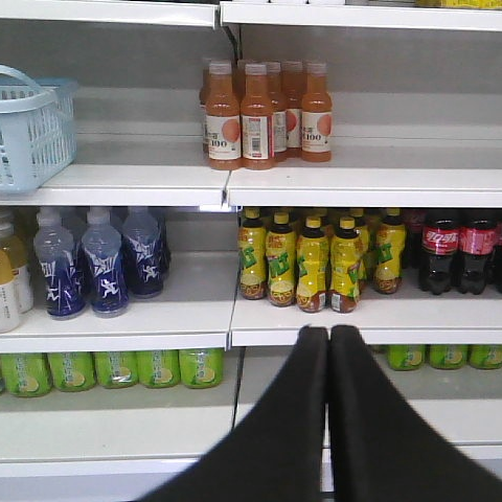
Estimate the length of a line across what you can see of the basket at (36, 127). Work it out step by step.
True size: about 17.1 cm
Edges: (36, 82), (36, 188)
Size in the image = 188 - 82 = 106 px
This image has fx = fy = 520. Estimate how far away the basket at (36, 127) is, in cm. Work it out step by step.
Depth = focal length * true size / size in the image = 520 * 17.1 / 106 = 83.9 cm
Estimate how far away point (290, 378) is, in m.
0.09
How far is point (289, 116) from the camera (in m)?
1.09
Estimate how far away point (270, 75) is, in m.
1.01
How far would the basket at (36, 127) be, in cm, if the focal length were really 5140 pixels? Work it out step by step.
Depth = focal length * true size / size in the image = 5140 * 17.1 / 106 = 829.2 cm
